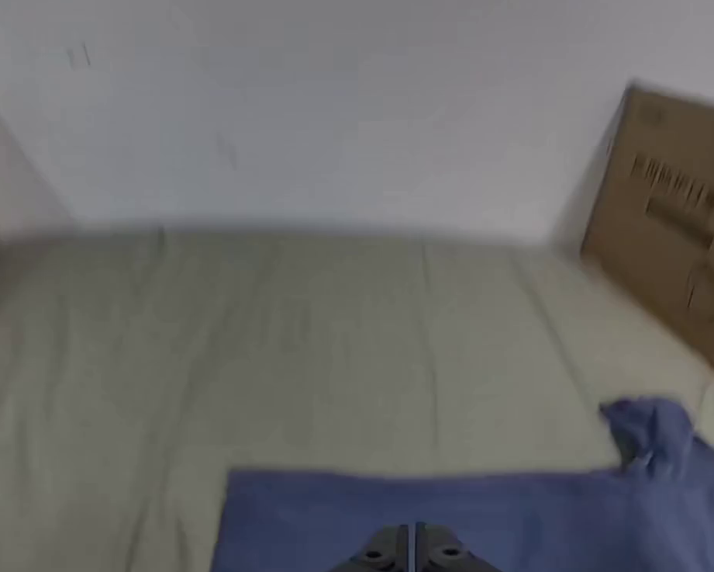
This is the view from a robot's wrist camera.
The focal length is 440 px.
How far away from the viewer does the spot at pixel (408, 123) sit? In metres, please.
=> approximately 0.921 metres
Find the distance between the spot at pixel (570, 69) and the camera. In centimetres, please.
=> approximately 89.6 centimetres
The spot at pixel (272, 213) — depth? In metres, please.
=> approximately 0.970 metres
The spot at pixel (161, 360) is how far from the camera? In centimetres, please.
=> approximately 51.7 centimetres
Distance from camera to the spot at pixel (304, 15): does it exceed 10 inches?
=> yes
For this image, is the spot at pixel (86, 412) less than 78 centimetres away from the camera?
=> yes
